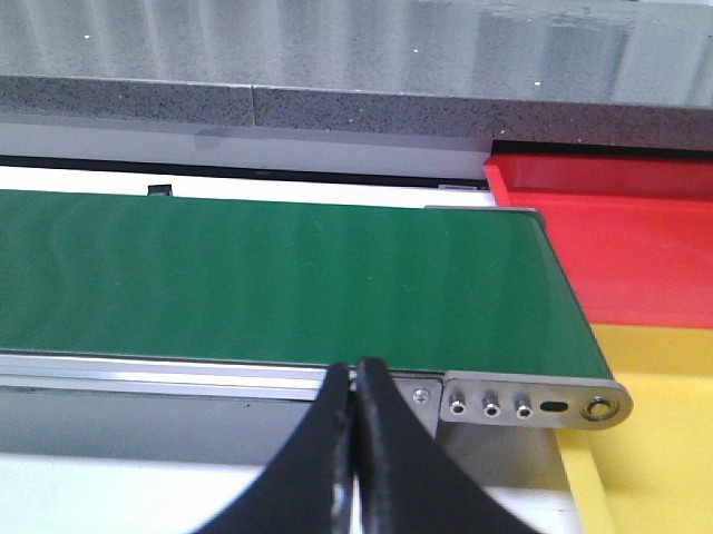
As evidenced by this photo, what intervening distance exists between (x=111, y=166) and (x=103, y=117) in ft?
0.20

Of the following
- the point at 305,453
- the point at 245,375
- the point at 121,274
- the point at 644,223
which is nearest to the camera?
the point at 305,453

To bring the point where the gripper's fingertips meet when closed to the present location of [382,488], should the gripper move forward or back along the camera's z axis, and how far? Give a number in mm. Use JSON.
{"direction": "back", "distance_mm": 46}

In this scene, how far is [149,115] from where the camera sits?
51.6cm

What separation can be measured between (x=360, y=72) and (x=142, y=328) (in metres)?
0.36

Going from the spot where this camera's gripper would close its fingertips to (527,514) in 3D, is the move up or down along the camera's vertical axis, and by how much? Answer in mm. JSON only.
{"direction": "down", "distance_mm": 91}

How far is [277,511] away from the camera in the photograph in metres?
0.07

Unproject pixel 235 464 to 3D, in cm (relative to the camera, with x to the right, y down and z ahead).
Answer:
(-5.9, 10.7, 28.0)

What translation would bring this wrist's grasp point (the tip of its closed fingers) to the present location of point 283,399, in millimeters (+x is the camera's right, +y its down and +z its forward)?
(-35, 35, 134)

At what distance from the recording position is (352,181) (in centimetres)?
55.7

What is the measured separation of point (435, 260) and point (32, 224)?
0.24 metres

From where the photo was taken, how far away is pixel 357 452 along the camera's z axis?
91 mm

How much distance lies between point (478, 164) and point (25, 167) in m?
0.46

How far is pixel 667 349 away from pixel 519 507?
0.466ft

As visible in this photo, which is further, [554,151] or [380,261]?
[554,151]

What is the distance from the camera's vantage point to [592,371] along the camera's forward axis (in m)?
0.24

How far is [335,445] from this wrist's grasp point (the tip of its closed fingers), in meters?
0.04

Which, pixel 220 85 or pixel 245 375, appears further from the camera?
pixel 220 85

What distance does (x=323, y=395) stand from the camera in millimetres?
96

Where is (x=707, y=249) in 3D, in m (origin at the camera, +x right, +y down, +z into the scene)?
(0.291, -0.004, 0.454)

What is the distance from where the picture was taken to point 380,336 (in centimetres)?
26.0

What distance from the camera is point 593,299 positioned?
15.61 inches

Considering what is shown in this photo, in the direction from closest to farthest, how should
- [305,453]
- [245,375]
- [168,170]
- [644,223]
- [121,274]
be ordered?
[305,453]
[245,375]
[121,274]
[644,223]
[168,170]

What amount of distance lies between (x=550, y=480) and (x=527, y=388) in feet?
0.23

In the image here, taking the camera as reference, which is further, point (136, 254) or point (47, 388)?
point (136, 254)

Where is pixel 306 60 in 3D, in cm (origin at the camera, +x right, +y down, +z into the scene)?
(-4.7, -19.8, 56.4)

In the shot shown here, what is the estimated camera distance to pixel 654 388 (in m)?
0.33
